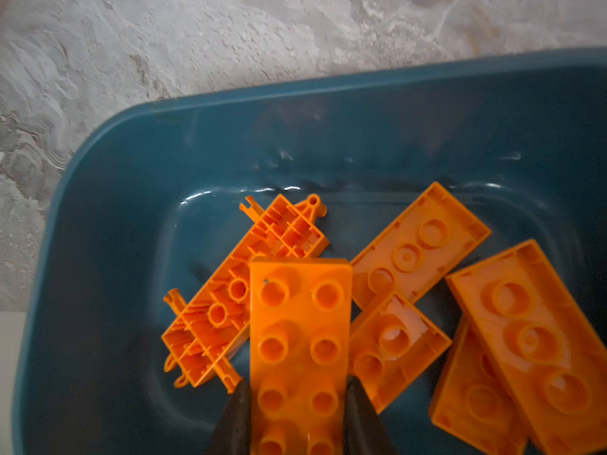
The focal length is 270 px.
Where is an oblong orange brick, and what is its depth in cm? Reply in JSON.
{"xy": [299, 338], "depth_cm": 8.3}
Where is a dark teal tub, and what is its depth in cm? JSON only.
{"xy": [109, 211], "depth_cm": 14.5}
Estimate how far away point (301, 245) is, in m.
0.14
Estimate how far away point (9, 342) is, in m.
0.16
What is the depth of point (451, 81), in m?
0.09
